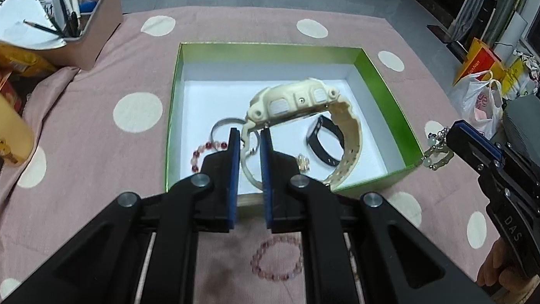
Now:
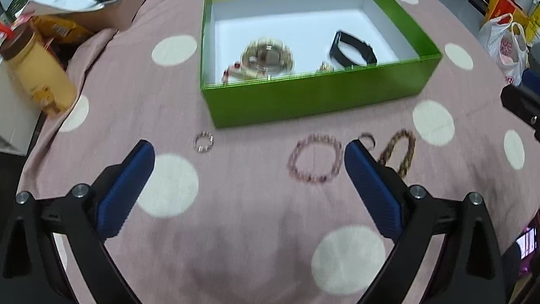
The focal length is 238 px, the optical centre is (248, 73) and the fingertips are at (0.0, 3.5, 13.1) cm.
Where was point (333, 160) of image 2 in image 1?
[297, 259]
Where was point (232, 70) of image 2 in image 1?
[203, 151]
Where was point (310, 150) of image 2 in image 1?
[275, 249]
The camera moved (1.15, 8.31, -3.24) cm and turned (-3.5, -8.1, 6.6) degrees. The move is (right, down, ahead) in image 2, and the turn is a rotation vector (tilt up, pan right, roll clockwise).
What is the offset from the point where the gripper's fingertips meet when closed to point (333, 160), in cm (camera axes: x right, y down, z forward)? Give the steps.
In image 1: (297, 259)
Lens distortion: too large to triangulate
Estimated depth ≈ 22.1 cm
Right of the camera ≈ 8.7 cm
Down from the camera ≈ 8.8 cm
From the fingertips = (right, down, depth) − fingertips = (8.7, 8.8, 22.1) − (0.0, 3.5, 13.1) = (8.7, 5.3, 9.0) cm
Would the fingertips close on that exact spot? no
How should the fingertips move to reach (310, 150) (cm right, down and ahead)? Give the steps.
In image 1: (275, 249)
Lens distortion: too large to triangulate
Estimated depth ≈ 23.2 cm
Right of the camera ≈ 6.4 cm
Down from the camera ≈ 7.9 cm
From the fingertips = (right, down, depth) − fingertips = (6.4, 7.9, 23.2) − (0.0, 3.5, 13.1) = (6.4, 4.4, 10.1) cm
Would the fingertips close on that exact spot? no
